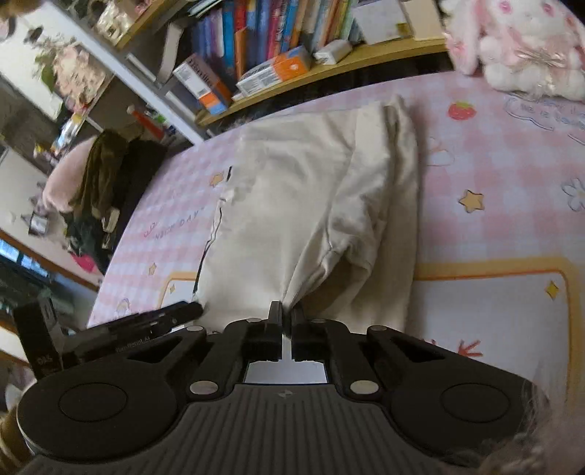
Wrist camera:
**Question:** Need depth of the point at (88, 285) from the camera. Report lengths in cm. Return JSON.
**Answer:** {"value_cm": 213.7}

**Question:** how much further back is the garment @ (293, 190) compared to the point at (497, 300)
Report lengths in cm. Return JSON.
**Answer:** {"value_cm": 14.0}

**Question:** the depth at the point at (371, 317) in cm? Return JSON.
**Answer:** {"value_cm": 18.6}

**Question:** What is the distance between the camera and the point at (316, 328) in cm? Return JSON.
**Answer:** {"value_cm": 9.6}

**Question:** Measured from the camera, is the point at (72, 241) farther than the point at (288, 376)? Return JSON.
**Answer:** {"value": true}

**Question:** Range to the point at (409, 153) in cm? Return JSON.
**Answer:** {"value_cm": 25.0}

